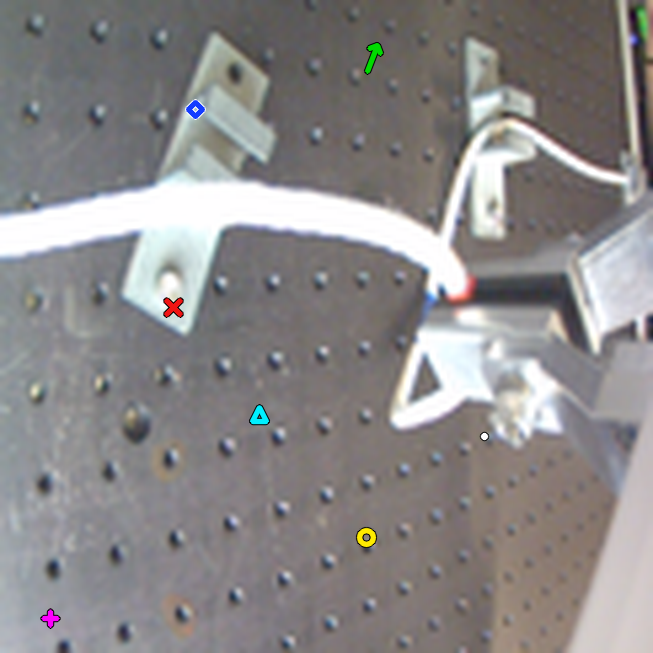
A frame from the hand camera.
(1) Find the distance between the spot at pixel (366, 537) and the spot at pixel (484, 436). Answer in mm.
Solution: Around 96 mm.
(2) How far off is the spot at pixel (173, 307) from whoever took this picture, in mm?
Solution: Around 203 mm.
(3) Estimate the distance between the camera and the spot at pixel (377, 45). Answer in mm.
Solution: Around 265 mm.
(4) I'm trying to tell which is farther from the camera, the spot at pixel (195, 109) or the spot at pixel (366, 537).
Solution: The spot at pixel (366, 537).
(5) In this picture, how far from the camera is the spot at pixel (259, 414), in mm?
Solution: Around 229 mm.
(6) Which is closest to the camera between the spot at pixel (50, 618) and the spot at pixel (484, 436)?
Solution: The spot at pixel (50, 618).
